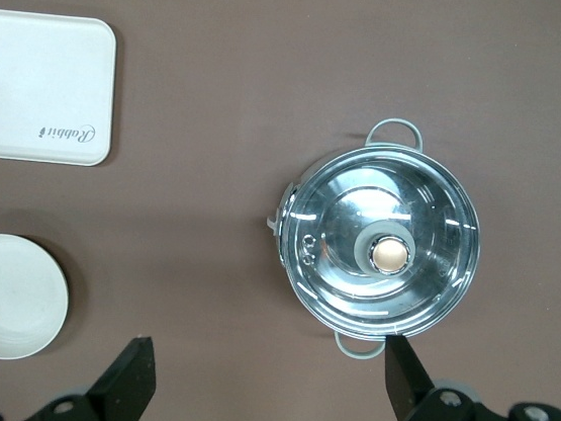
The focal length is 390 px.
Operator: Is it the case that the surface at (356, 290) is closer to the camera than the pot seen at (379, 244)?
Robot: no
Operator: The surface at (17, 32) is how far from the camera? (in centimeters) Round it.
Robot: That's 59 cm.
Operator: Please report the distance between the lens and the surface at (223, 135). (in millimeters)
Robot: Looks like 601 mm.
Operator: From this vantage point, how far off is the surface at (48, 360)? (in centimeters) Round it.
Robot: Close to 66 cm.
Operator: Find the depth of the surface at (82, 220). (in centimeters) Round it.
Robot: Estimated at 63 cm.
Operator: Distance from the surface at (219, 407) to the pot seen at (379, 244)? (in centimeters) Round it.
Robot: ~42 cm
